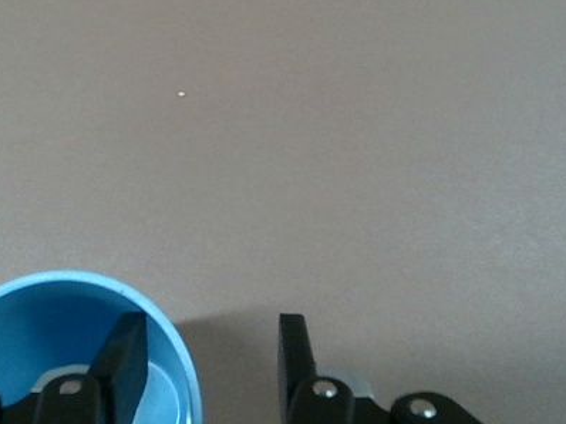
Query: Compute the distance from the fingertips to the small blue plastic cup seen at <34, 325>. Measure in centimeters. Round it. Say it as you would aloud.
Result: five centimetres
